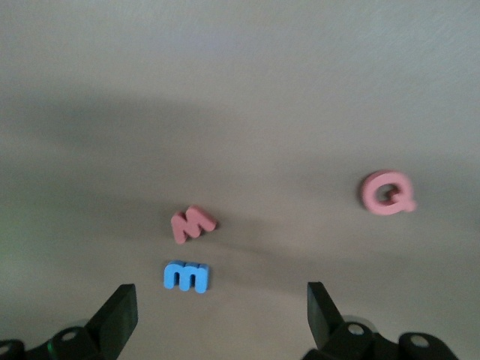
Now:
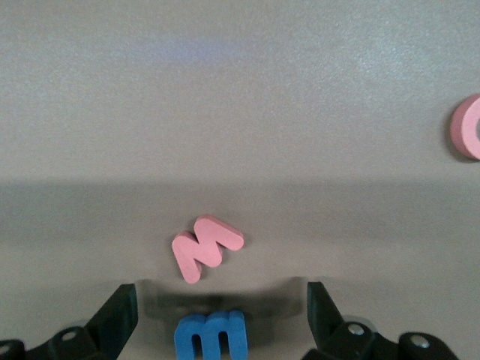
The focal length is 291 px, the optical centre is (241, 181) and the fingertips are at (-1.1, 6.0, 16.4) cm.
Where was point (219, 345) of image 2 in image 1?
[189, 281]
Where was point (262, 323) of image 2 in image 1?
[219, 274]
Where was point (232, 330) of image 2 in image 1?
[199, 274]
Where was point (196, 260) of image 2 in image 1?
[184, 231]
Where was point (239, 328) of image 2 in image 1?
[203, 275]
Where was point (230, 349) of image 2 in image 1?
[196, 285]
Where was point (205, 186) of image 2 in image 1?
[197, 188]
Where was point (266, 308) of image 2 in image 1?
[223, 266]
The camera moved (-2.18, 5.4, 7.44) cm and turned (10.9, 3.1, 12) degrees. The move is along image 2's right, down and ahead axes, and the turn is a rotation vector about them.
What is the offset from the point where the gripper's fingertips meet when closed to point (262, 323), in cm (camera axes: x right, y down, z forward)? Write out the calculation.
In image 1: (219, 274)
Lens distortion: small
Corrected for the turn = (219, 274) rotated by (-10.9, -3.1, -12) degrees = (228, 345)
Disparity in x = 228 - 262 = -34 px
Pixels from centre = 228 - 241 = -13 px
Depth = (focal length * move right - pixels from centre * move ahead) / disparity = (291 * (-2.18) - (-13) * 7.44) / (-34) = (-634.38 - (-96.72)) / (-34) = -537.66 / (-34) = 15.8 cm
Right of the camera = (x - centre x) * depth / focal length = (262 - 241) * 15.8 / 291 = 1.1 cm
Down from the camera = (y - centre y) * depth / focal length = (323 - 181) * 15.8 / 291 = 7.7 cm
Offset = (right, down, depth) - fingertips = (1.1, 7.7, 15.8) - (-1.1, 6.0, 16.4) = (2.2, 1.7, -0.6) cm
Between the fingers? maybe
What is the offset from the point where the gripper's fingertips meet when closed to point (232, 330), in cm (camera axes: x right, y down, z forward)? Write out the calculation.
In image 1: (199, 274)
Lens distortion: small
Corrected for the turn = (199, 274) rotated by (-10.9, -3.1, -12) degrees = (207, 350)
Disparity in x = 207 - 232 = -25 px
Pixels from centre = 207 - 241 = -34 px
Depth = (focal length * move right - pixels from centre * move ahead) / disparity = (291 * (-2.18) - (-34) * 7.44) / (-25) = (-634.38 - (-252.96)) / (-25) = -381.42 / (-25) = 15.3 cm
Right of the camera = (x - centre x) * depth / focal length = (232 - 241) * 15.3 / 291 = -0.5 cm
Down from the camera = (y - centre y) * depth / focal length = (330 - 181) * 15.3 / 291 = 7.8 cm
Offset = (right, down, depth) - fingertips = (-0.5, 7.8, 15.3) - (-1.1, 6.0, 16.4) = (0.6, 1.8, -1.1) cm
Between the fingers? maybe
